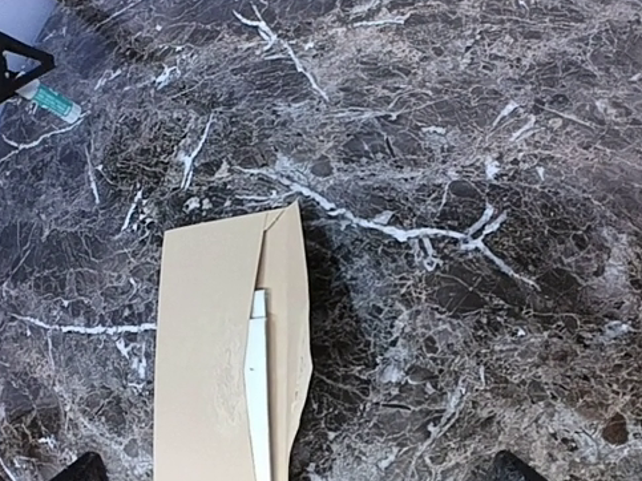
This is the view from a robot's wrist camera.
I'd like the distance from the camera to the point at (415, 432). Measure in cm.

approx. 23.8 cm

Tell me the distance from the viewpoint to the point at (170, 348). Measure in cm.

approx. 31.3 cm

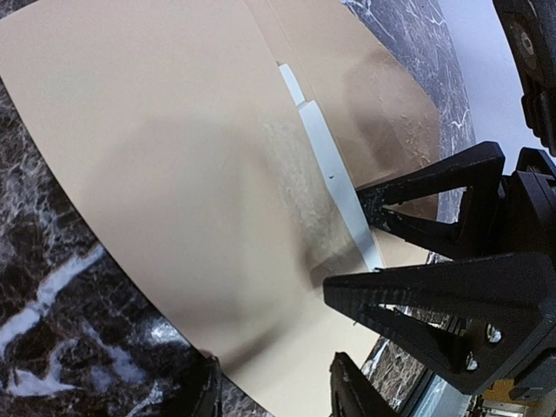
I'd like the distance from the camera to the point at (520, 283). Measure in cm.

approx. 6.0 cm

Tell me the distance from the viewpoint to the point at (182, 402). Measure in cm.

approx. 6.3 cm

